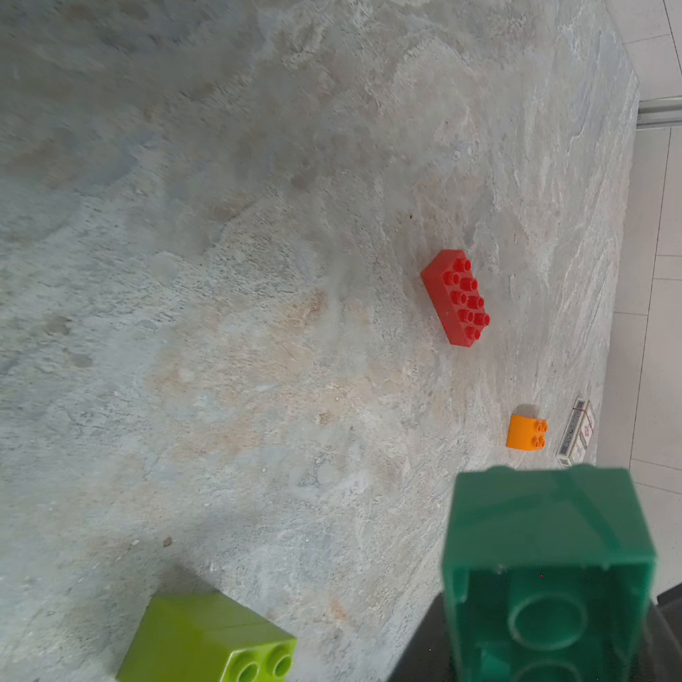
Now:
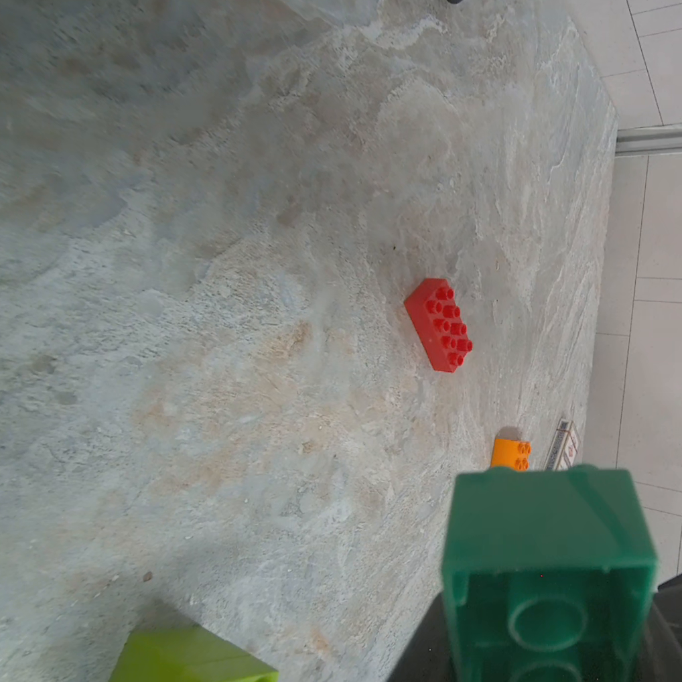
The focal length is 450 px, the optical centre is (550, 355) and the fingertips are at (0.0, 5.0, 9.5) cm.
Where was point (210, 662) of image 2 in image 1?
[229, 628]
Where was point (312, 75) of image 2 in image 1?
[326, 31]
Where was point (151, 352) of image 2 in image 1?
[166, 317]
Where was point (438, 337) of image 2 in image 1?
[455, 311]
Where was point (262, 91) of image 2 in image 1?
[275, 46]
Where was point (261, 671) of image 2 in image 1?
[280, 638]
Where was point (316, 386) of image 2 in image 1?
[332, 357]
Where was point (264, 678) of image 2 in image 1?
[283, 645]
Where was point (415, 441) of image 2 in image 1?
[432, 416]
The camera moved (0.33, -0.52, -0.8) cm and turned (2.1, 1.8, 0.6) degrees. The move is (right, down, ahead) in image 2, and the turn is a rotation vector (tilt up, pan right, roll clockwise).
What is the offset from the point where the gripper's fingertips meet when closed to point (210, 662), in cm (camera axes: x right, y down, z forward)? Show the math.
Match in image 1: (229, 628)
Lens distortion: small
With the camera's turn undone = (229, 628) rotated by (-2.1, -1.8, -0.6) degrees = (202, 662)
Parallax in x = 202 − 210 = -8 px, too small to triangulate
Estimated depth ≈ 18.9 cm
Right of the camera ≈ -14.3 cm
Down from the camera ≈ 12.1 cm
From the fingertips = (right, down, depth) − fingertips = (-14.3, 12.1, 18.9) − (0.0, 5.0, 9.5) = (-14.3, 7.1, 9.4) cm
Is that point where the fingertips would close? no
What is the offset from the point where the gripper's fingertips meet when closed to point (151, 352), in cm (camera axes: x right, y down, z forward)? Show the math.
Match in image 1: (166, 317)
Lens distortion: small, but non-square pixels can throw off triangulation
Estimated depth ≈ 18.3 cm
Right of the camera = (x − centre x) × depth / focal length = (151 − 550) × 18.3 / 450 = -16.2 cm
Down from the camera = (y − centre y) × depth / focal length = (352 − 355) × 18.3 / 450 = -0.1 cm
From the fingertips = (right, down, depth) − fingertips = (-16.2, -0.1, 18.3) − (0.0, 5.0, 9.5) = (-16.2, -5.1, 8.8) cm
Is that point where the fingertips would close? no
